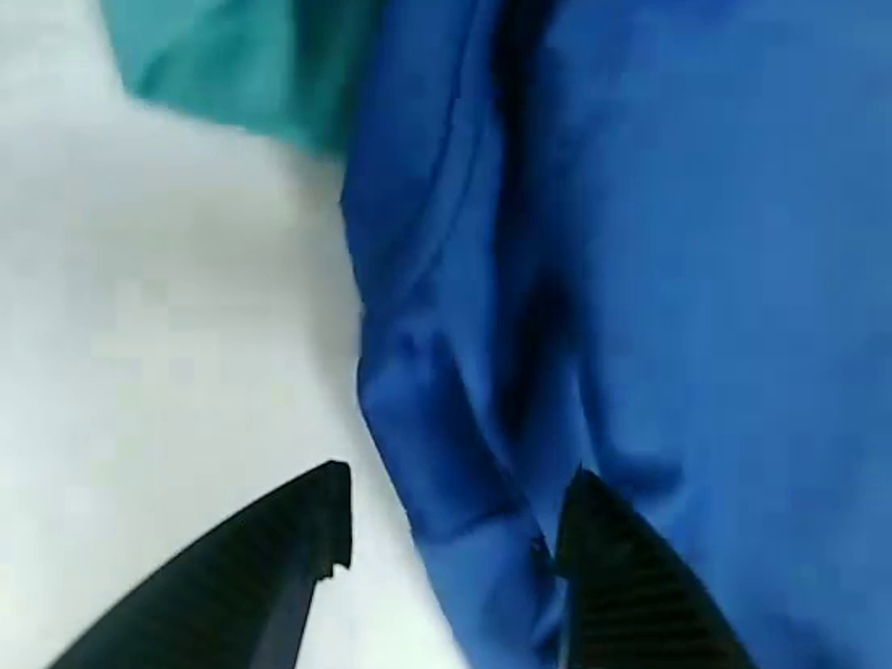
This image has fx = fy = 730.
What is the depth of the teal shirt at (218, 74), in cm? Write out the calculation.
Actual span: about 5.1 cm
Opposite edges: (120, 74), (356, 74)
Span in pixels = 356 - 120 = 236 px
Depth = focal length * actual span / span in pixels = 730 * 5.1 / 236 = 15.8 cm
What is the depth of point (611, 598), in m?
0.097
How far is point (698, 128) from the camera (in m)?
0.169
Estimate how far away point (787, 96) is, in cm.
16.9
